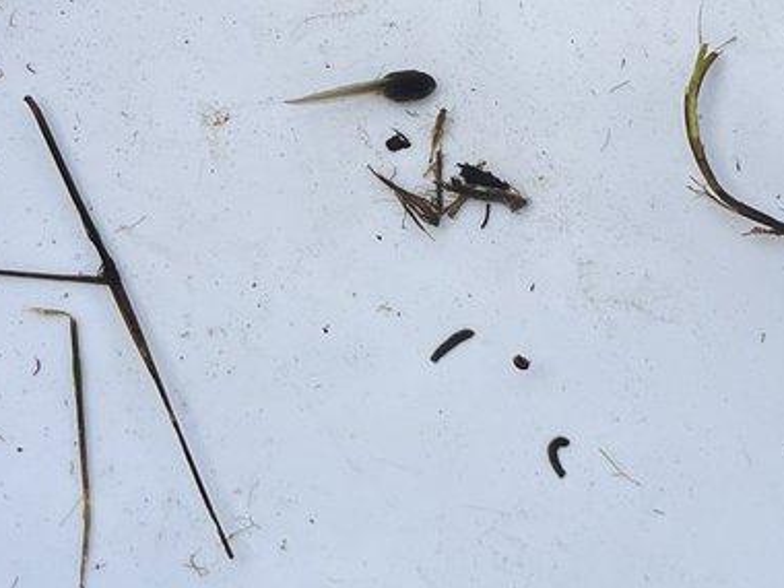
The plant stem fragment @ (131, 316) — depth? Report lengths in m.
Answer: 0.540 metres
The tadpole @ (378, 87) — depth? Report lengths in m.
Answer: 0.569 metres
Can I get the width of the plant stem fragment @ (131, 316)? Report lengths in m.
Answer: 0.003 metres
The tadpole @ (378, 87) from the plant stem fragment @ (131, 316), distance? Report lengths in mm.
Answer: 76 millimetres
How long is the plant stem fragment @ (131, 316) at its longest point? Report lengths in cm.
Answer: 10.9 centimetres
